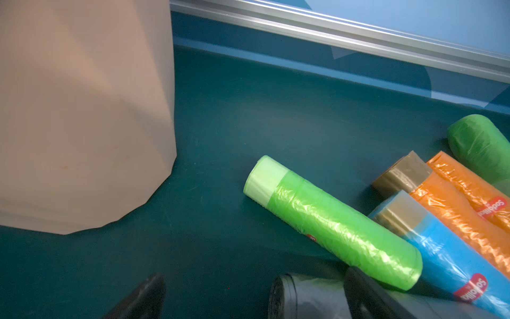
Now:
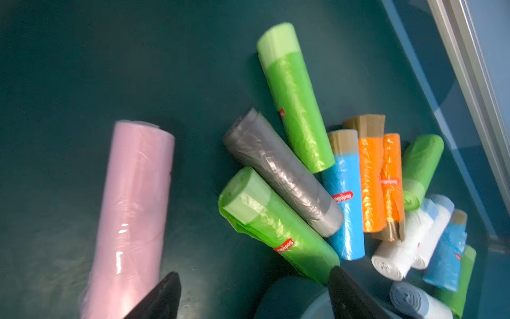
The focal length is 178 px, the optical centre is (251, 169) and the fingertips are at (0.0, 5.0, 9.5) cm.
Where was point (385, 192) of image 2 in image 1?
[501, 224]
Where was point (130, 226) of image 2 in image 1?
out of view
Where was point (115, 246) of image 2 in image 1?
out of view
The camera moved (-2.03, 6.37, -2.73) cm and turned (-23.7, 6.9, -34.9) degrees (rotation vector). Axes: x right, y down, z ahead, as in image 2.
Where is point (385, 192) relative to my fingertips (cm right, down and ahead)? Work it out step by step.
In image 1: (501, 224)
Lens distortion: small
Without the rotation = (501, 224) rotated by (23.7, -6.9, 34.9) degrees = (381, 244)
Disparity in y = 244 - 192 = 52 px
Pixels from centre = 244 - 169 = 75 px
Depth = (focal length * move down - pixels from centre * move ahead) / disparity = (178 * 6.37 - 75 * (-2.73)) / 52 = (1133.86 - (-204.75)) / 52 = 1338.61 / 52 = 25.7 cm
Right of the camera ≈ 19.2 cm
Down from the camera ≈ 2.9 cm
Offset = (right, down, depth) - fingertips = (19.2, 2.9, 25.7) - (0.0, 5.0, 9.5) = (19.2, -2.1, 16.2) cm
Is that point where the fingertips would close? no
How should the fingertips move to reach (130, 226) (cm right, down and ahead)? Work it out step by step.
In image 1: out of view, so can't triangulate
Depth by eye ≈ 11.7 cm
Right of the camera ≈ -8.0 cm
Down from the camera ≈ 3.5 cm
Offset = (right, down, depth) - fingertips = (-8.0, 3.5, 11.7) - (0.0, 5.0, 9.5) = (-8.0, -1.5, 2.2) cm
Is that point where the fingertips would close? no
